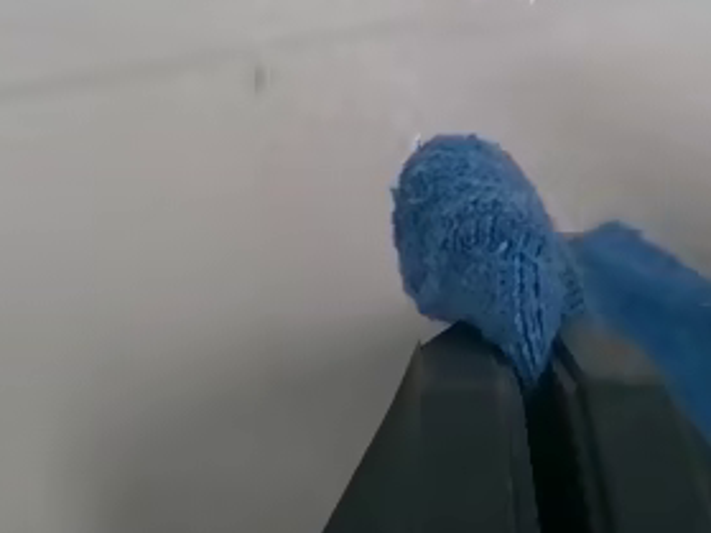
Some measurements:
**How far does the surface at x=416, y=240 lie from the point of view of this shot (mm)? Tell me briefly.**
Looking through the camera, the surface at x=416, y=240 is about 99 millimeters away.

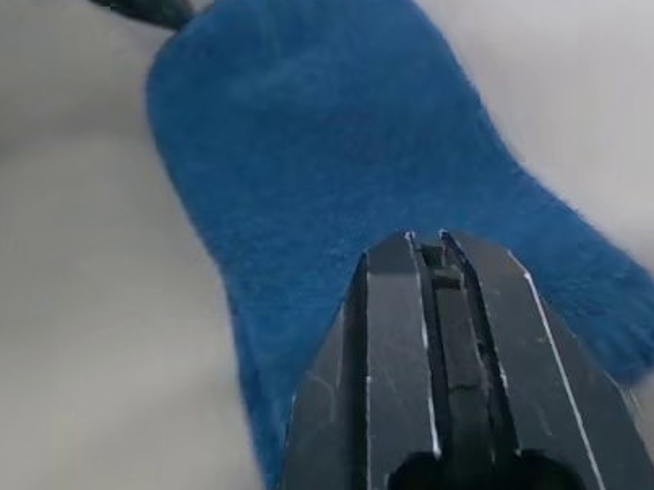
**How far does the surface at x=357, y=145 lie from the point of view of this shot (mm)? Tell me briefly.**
Looking through the camera, the surface at x=357, y=145 is about 131 millimeters away.

